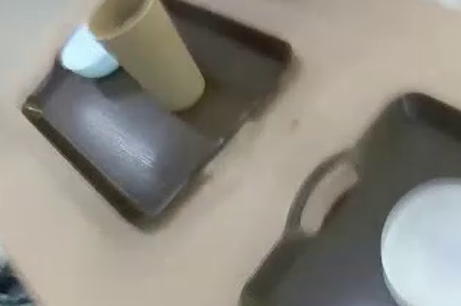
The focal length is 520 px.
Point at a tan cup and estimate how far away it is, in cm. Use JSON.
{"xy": [143, 31], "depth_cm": 49.3}
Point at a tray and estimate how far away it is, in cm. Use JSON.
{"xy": [139, 153], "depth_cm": 62.8}
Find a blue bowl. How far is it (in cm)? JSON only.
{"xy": [85, 57], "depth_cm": 68.9}
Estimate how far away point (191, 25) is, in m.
0.697
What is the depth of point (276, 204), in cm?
53.8
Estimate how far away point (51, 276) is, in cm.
61.0
